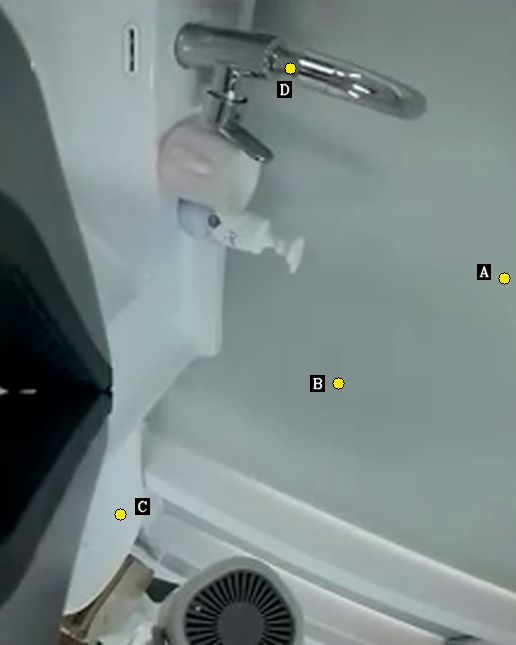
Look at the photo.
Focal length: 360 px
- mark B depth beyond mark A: 303 millimetres
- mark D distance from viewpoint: 317 millimetres
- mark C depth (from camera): 1281 millimetres
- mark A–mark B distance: 432 millimetres
